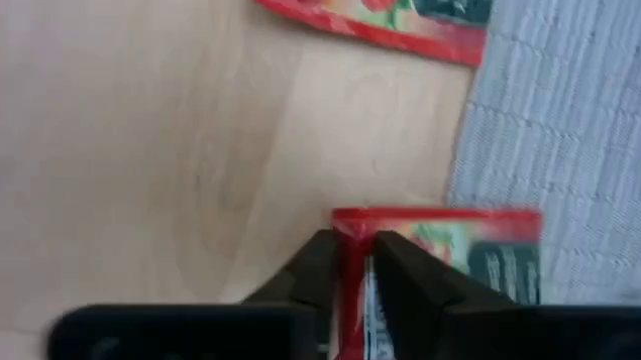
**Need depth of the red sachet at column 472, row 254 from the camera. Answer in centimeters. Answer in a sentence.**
The z-distance from the camera to the red sachet at column 472, row 254 is 11.1 centimeters.

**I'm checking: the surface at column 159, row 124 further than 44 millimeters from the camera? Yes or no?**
Yes.

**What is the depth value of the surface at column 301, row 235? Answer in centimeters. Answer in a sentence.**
In camera coordinates, the surface at column 301, row 235 has a depth of 10.6 centimeters.

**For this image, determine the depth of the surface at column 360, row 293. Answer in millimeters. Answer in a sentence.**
Looking through the camera, the surface at column 360, row 293 is about 102 millimeters away.

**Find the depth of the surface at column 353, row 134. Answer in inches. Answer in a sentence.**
The surface at column 353, row 134 has a depth from the camera of 4.1 inches.

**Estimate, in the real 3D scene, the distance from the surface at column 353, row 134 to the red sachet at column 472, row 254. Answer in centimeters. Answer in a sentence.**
The red sachet at column 472, row 254 lies at a distance from the surface at column 353, row 134 of about 5.8 centimeters.

